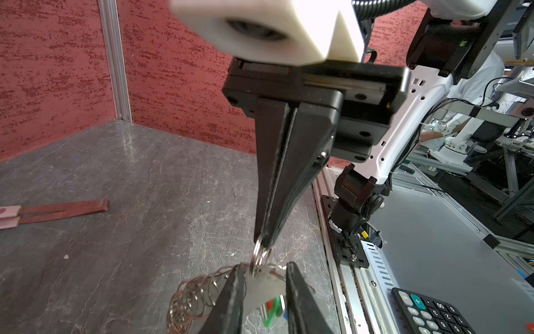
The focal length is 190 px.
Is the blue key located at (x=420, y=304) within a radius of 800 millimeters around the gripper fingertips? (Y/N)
Y
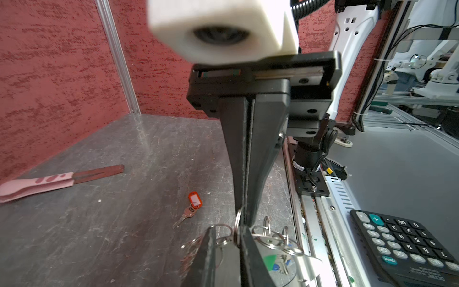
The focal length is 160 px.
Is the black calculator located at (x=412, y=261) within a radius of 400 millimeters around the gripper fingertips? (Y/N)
Y
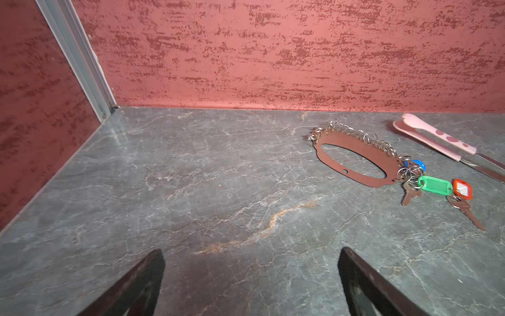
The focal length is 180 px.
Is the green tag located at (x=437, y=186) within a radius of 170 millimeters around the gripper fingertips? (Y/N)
N
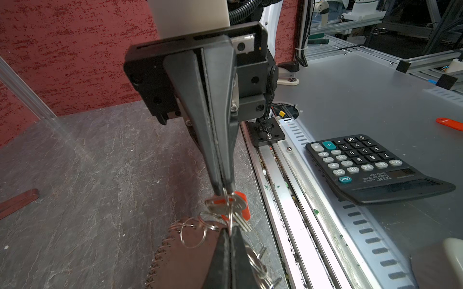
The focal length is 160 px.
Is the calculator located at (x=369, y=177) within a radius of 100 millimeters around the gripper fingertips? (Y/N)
N
